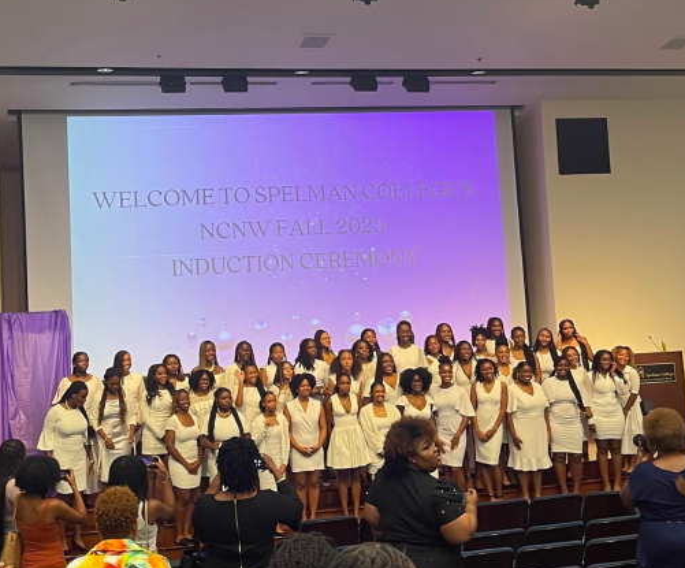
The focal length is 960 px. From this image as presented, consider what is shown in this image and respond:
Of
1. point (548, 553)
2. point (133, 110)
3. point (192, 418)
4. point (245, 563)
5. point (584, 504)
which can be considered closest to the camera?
point (245, 563)

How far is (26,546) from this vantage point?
14.6ft

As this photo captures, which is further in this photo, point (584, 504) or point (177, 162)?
point (177, 162)

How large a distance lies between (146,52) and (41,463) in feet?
18.0

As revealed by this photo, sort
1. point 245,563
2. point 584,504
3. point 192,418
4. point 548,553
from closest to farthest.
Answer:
point 245,563
point 548,553
point 584,504
point 192,418

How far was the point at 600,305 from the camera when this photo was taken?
1198cm

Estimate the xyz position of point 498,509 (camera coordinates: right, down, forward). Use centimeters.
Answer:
(94, 136, 593)

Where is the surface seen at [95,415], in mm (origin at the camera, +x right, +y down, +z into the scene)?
(-2171, 1152, 8373)

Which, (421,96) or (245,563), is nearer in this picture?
(245,563)

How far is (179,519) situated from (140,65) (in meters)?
4.33

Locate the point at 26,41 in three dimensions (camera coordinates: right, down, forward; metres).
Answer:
(-2.78, -2.13, 8.28)

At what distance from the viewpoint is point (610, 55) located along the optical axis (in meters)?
10.2

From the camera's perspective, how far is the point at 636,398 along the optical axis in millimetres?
9037

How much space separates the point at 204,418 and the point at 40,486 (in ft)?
12.5

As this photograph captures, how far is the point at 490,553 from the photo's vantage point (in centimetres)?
464

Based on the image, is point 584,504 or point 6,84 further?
point 6,84

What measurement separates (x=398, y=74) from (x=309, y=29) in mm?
1761

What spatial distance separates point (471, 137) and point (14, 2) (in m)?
6.10

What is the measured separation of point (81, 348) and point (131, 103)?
2.76m

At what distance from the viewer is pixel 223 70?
9654 mm

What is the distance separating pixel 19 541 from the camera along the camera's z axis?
4.46 metres

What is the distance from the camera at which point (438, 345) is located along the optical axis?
9.34 m

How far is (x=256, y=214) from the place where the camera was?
10.9m
